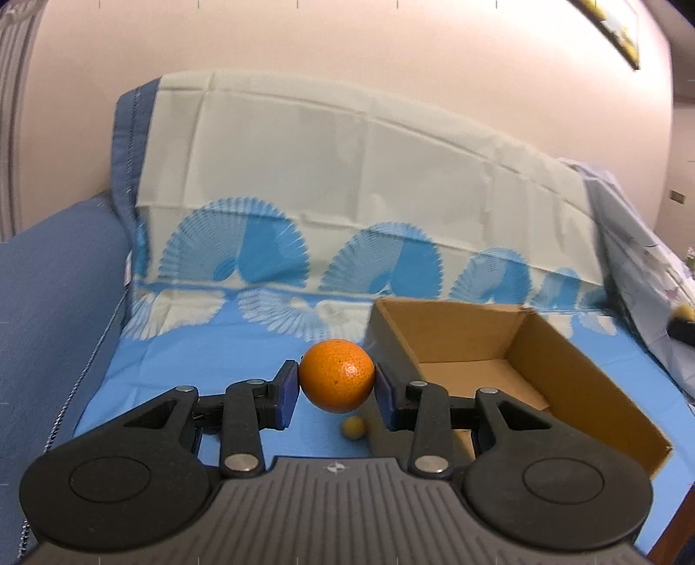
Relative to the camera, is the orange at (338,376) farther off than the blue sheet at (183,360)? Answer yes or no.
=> no
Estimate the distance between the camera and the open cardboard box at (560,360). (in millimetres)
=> about 387 mm
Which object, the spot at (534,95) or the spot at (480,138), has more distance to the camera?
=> the spot at (534,95)
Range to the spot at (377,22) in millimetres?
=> about 583 mm
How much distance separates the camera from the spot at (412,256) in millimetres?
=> about 648 mm
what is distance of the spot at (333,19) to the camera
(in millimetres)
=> about 561 mm
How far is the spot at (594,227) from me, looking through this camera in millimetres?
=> about 804 mm
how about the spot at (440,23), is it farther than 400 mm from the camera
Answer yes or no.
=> yes
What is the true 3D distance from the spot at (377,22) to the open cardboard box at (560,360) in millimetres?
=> about 818 mm
